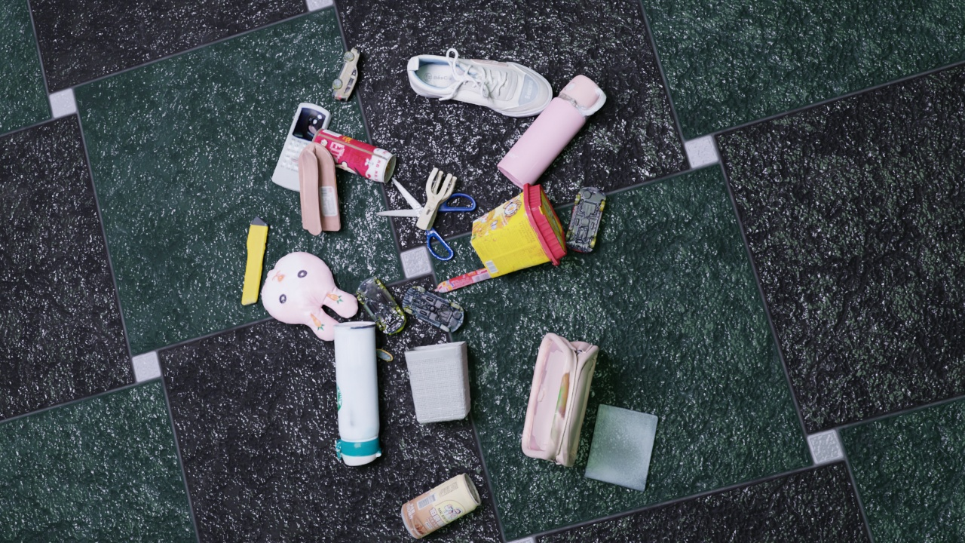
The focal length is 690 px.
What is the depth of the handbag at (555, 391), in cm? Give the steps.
Edges: (570, 341), (545, 459)
Real size parallel to the image plane ≈ 17.5 cm
Size in the image = sqrt((570 - 545)^2 + (459 - 341)^2) = 121 px
Distance = focal length * real size / size in the image = 690 * 17.5 / 121 = 99.8 cm
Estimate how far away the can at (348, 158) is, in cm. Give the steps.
Edges: (312, 140), (393, 170)
Real size parallel to the image plane ≈ 14.4 cm
Size in the image = sqrt((393 - 312)^2 + (170 - 140)^2) = 86 px
Distance = focal length * real size / size in the image = 690 * 14.4 / 86 = 115.5 cm
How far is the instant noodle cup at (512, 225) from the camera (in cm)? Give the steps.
Edges: (481, 260), (557, 216)
Real size parallel to the image plane ≈ 13.7 cm
Size in the image = sqrt((557 - 481)^2 + (260 - 216)^2) = 88 px
Distance = focal length * real size / size in the image = 690 * 13.7 / 88 = 107.4 cm
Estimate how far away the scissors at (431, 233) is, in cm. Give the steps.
Edges: (377, 214), (452, 248)
Real size parallel to the image plane ≈ 13.6 cm
Size in the image = sqrt((452 - 377)^2 + (248 - 214)^2) = 82 px
Distance = focal length * real size / size in the image = 690 * 13.6 / 82 = 114.4 cm
